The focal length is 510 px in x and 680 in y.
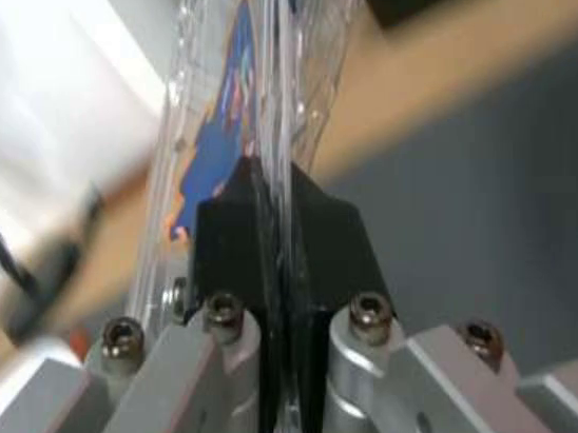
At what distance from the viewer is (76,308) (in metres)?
0.651

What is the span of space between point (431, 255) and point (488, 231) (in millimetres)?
36

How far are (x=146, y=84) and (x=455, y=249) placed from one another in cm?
50.0

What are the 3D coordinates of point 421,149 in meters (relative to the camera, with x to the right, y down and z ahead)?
(0.101, -0.040, 0.413)

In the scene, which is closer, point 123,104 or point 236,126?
point 236,126

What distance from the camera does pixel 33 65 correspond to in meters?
0.664

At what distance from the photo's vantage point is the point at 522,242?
0.321 m

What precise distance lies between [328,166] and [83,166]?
0.519 m

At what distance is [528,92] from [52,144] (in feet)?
2.329

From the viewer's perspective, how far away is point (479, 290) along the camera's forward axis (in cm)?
31.8

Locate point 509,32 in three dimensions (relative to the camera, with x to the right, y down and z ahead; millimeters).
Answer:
(174, -111, 424)

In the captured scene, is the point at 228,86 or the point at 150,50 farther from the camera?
the point at 150,50

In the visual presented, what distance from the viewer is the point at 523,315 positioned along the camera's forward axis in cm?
29.7

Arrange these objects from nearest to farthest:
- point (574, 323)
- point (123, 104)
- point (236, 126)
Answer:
point (236, 126) < point (574, 323) < point (123, 104)

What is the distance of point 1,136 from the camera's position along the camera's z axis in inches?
31.68

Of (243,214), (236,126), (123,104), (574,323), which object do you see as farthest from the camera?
(123,104)

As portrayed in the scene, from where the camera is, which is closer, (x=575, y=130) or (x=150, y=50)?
(x=575, y=130)

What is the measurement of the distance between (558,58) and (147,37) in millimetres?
547

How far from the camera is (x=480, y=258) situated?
33.0 cm

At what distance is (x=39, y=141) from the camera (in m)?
0.805

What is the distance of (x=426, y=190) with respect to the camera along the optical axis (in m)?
0.388

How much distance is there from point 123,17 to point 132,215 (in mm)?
214

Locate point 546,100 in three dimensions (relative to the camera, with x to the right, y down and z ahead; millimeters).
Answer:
(173, -60, 367)
